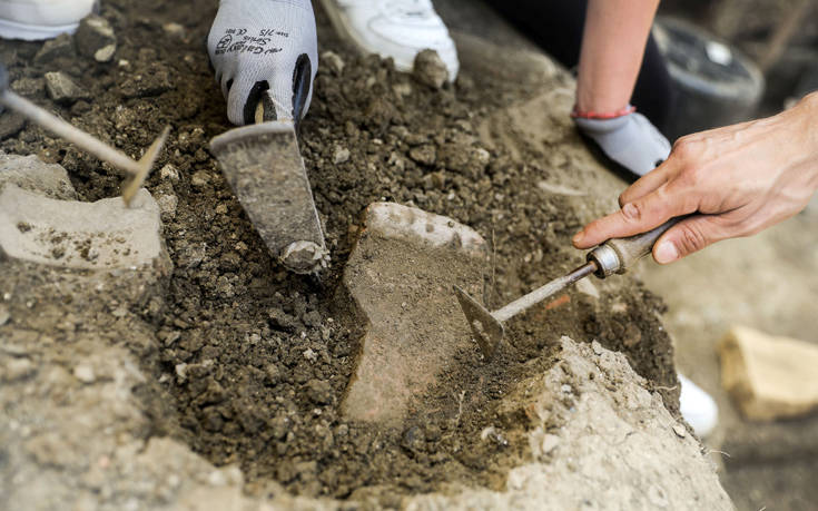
How far does the white work glove at pixel [628, 140] sit from the metal trowel at pixel [594, 265]?
Answer: 22.2 cm
the depth at the white work glove at pixel [628, 140]?
Answer: 72.5 cm
which is deeper the pottery shard at pixel [409, 305] or the white sneaker at pixel [698, 408]
Answer: the white sneaker
